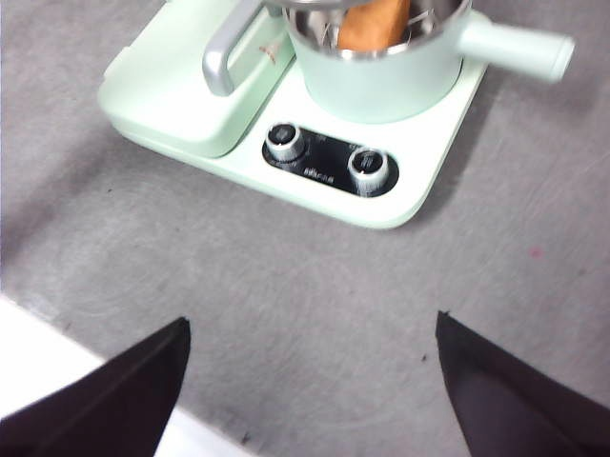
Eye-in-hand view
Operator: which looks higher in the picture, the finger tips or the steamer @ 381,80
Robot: the steamer @ 381,80
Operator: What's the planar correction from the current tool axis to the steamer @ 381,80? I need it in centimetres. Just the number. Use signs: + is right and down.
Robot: +5.5, -5.7
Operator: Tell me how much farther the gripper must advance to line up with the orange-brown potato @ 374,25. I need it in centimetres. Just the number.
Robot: 28.9
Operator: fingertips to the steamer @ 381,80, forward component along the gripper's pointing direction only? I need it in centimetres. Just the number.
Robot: 26.3
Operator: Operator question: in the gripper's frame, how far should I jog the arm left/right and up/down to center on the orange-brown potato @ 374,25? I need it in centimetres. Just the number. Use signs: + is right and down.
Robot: +5.0, -9.9
